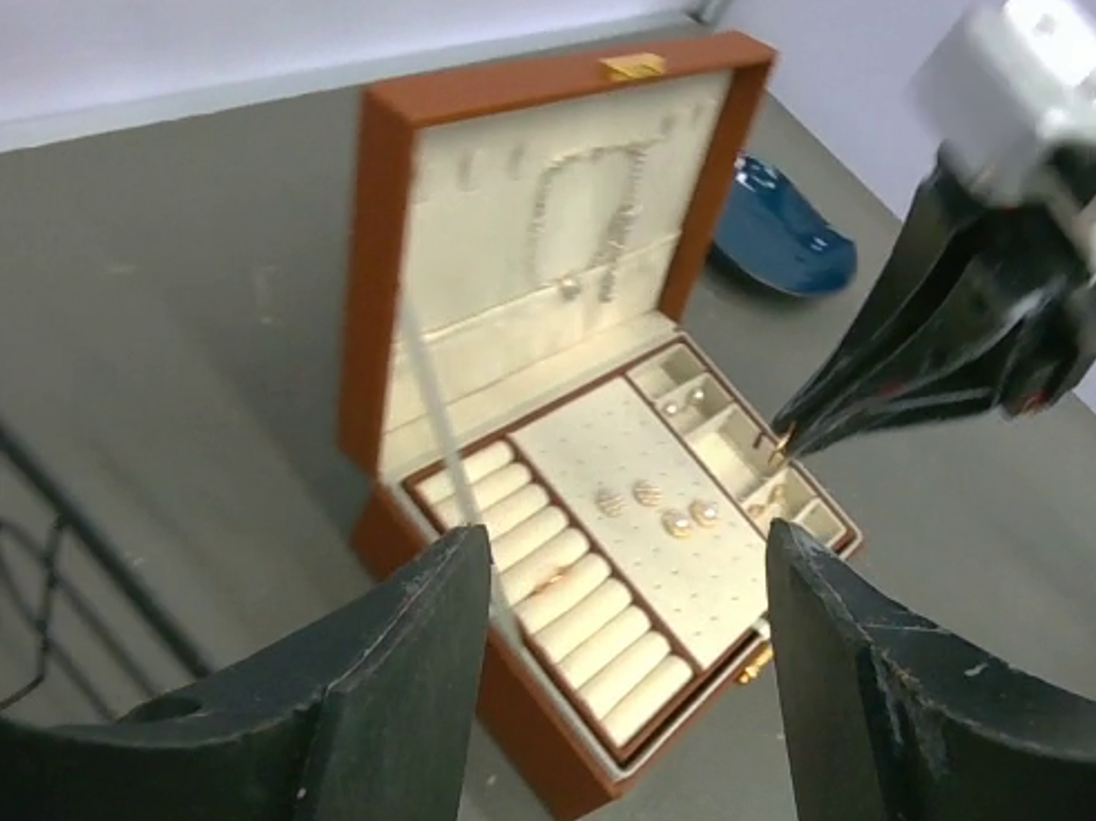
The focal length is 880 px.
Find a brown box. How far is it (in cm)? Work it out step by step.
Location: (541, 197)
Edge pixels: (521, 61), (646, 766)
Size in pixels = √((646 - 521)² + (766 - 61)²) = 716 px
Physical size ≈ 28.7 cm
Depth = focal length × physical size / size in pixels = 880 × 28.7 / 716 = 35.3 cm
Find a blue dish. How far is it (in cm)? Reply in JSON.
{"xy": [777, 242], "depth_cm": 73.3}
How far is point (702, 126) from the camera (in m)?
0.449
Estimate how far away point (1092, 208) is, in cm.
21.8
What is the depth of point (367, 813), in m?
0.083
